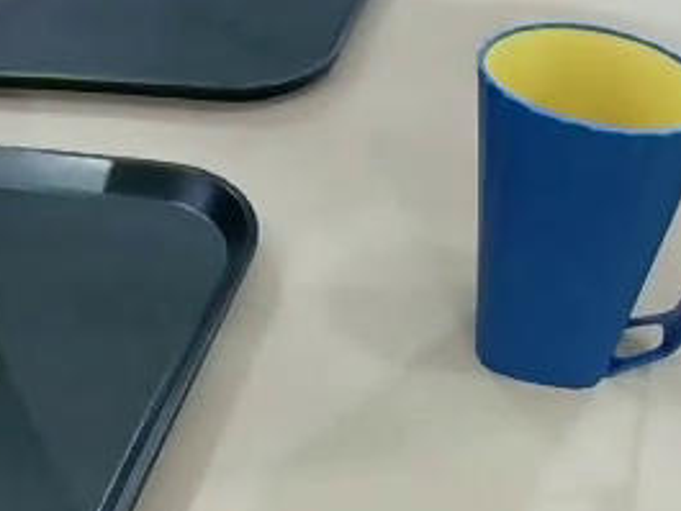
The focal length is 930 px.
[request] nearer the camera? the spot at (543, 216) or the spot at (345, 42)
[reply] The spot at (543, 216)
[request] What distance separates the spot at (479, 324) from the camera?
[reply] Roughly 34.7 cm
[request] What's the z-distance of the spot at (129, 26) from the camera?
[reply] Roughly 58.4 cm
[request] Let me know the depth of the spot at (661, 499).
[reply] Roughly 29.9 cm
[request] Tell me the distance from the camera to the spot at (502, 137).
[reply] Roughly 28.9 cm
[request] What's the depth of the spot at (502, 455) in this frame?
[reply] Roughly 31.4 cm
